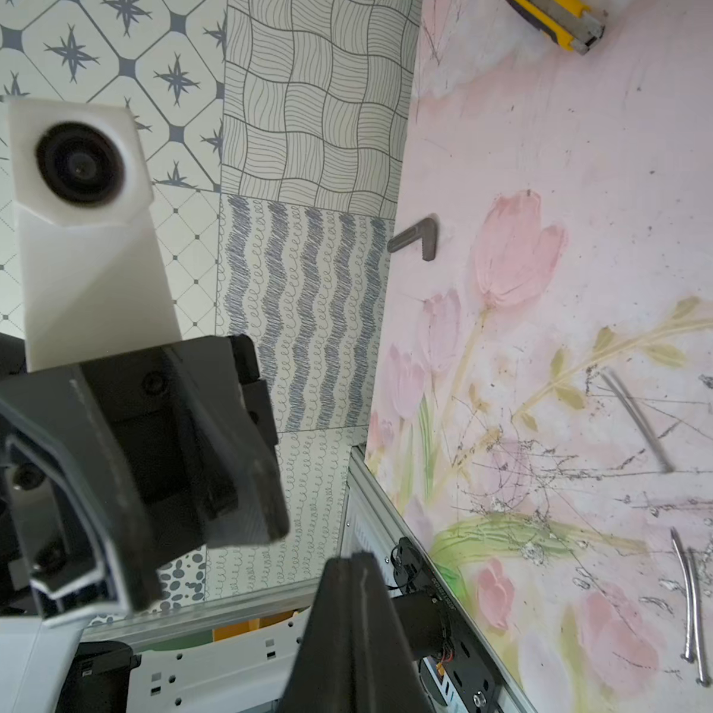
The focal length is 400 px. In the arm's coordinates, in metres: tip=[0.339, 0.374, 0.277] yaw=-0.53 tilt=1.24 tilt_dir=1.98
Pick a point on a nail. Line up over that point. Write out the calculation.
Nail: at (678, 548)
Spot straight below the gripper: (348, 576)
Offset right in the picture ≈ -0.075 m (measured parallel to the ground, though from here the point appears right of the landing spot)
Offset up in the picture ≈ -0.048 m (measured parallel to the ground, though from here the point appears above the landing spot)
Picture right, in the arm's axes = (cos(yaw), sin(yaw)) = (cos(-0.53), sin(-0.53)) = (0.863, -0.506)
Picture up, in the arm's axes = (-sin(yaw), cos(yaw)) = (0.506, 0.863)
Move = offset right × picture right + offset up × picture up = -0.075 × (0.863, -0.506) + (-0.048) × (0.506, 0.863) = (-0.089, -0.003) m
Target = tip + move = (0.339, 0.374) + (-0.089, -0.003) = (0.250, 0.371) m
Length of the move = √((-0.089)² + (-0.003)²) = 0.089 m
Lined up to begin with (within 0.02 m)? 0.089 ≥ 0.02, so no
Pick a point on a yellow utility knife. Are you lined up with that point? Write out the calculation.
Yellow utility knife: at (583, 33)
Spot straight below the gripper: (348, 576)
Offset right in the picture ≈ -0.091 m (measured parallel to the ground, though from here the point appears right of the landing spot)
Offset up in the picture ≈ 0.305 m
Picture right, in the arm's axes = (cos(yaw), sin(yaw)) = (cos(-0.53), sin(-0.53)) = (0.863, -0.506)
Picture up, in the arm's axes = (-sin(yaw), cos(yaw)) = (0.506, 0.863)
Move = offset right × picture right + offset up × picture up = -0.091 × (0.863, -0.506) + 0.305 × (0.506, 0.863) = (0.076, 0.309) m
Target = tip + move = (0.339, 0.374) + (0.076, 0.309) = (0.415, 0.683) m
Length of the move = √(0.076² + 0.309²) = 0.318 m
Lined up (within 0.02 m)? 0.318 ≥ 0.02, so no
